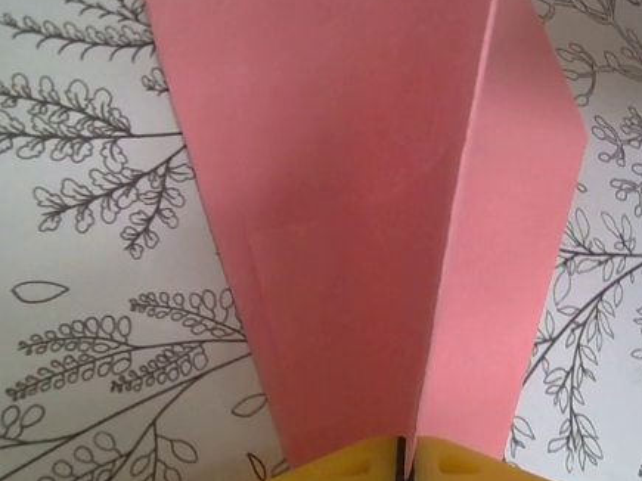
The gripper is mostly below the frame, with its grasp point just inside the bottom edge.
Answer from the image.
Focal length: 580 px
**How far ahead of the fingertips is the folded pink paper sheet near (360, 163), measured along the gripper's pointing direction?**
4.0 centimeters

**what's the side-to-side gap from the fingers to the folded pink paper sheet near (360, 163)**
left: 0.9 centimeters

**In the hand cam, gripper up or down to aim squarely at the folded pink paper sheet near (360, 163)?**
up

